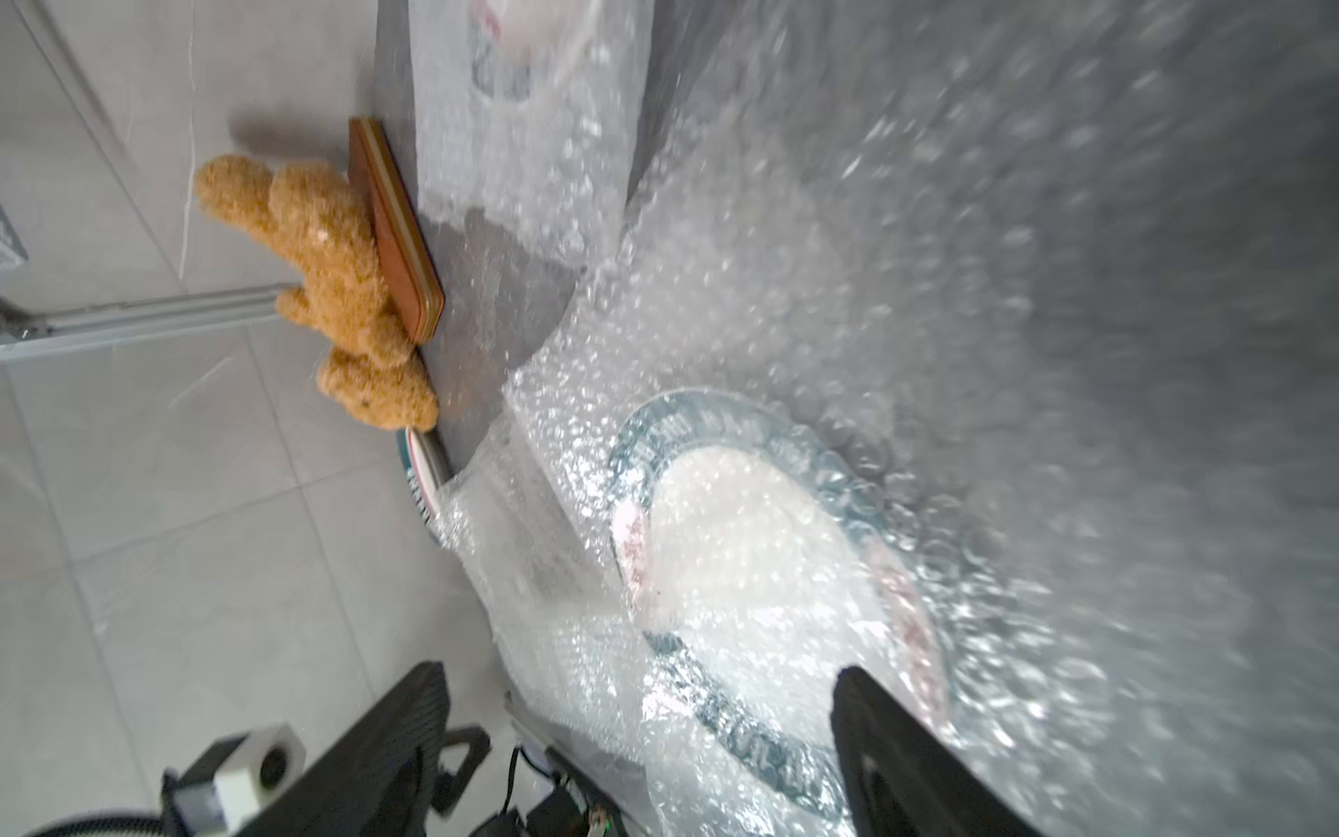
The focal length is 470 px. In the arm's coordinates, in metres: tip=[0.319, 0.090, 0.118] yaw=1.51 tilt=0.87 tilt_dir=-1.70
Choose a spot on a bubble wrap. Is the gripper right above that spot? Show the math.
Bubble wrap: at (527, 144)
Where the gripper would land: (893, 498)
Offset right in the picture ≈ -0.176 m
Offset up in the picture ≈ 0.106 m
Picture right, in the arm's axes = (cos(yaw), sin(yaw)) = (cos(1.51), sin(1.51)) = (0.061, 0.998)
Picture up, in the arm's axes = (-sin(yaw), cos(yaw)) = (-0.998, 0.061)
Move = offset right · picture right + offset up · picture up = -0.176 · (0.061, 0.998) + 0.106 · (-0.998, 0.061) = (-0.117, -0.169) m
Target = tip + move = (0.319, 0.090) + (-0.117, -0.169) = (0.202, -0.079) m
Distance to move = √((-0.117)² + (-0.169)²) = 0.206 m
Lined up (within 0.02 m)? 0.206 ≥ 0.02, so no
